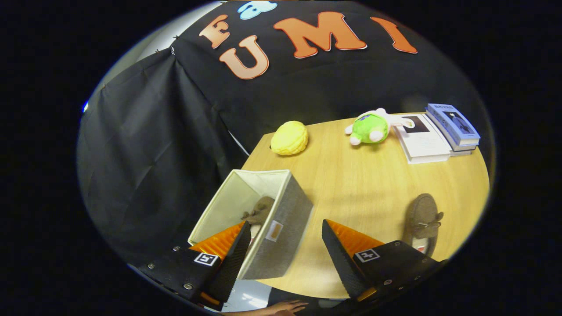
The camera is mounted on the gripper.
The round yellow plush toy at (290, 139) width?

143 mm

